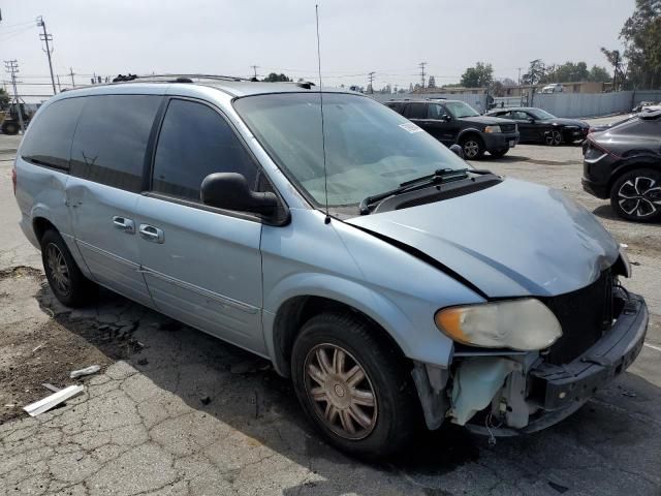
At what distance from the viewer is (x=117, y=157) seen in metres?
3.76

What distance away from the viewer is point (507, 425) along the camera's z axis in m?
2.30

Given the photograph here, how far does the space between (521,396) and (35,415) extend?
9.10ft

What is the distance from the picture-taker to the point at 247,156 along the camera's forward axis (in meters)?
2.94

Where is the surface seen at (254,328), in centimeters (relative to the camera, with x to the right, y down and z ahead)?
(-42, 44, 298)

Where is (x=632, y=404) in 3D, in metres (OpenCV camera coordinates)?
(1.74, 0.90, 3.12)

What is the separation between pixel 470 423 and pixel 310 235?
1.13 m

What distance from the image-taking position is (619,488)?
8.07 ft

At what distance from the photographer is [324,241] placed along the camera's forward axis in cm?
255

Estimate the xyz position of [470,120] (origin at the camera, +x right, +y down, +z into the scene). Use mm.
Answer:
(4153, -3785, 16031)

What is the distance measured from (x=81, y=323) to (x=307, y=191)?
9.11 ft

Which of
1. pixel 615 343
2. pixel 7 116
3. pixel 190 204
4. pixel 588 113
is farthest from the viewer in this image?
pixel 588 113

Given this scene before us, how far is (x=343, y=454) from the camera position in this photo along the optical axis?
274 cm

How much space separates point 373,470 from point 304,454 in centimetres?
38

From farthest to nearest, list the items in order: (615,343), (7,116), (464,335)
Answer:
(7,116) > (615,343) > (464,335)

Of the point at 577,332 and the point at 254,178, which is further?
the point at 254,178

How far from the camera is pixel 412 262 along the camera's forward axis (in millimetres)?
2303

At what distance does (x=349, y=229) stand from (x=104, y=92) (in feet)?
8.72

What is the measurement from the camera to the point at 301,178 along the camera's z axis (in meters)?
2.82

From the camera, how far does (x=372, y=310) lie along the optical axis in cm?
235

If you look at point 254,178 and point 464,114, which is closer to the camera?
point 254,178

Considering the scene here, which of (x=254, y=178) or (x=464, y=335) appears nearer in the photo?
(x=464, y=335)

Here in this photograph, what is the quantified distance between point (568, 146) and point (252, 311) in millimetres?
19643
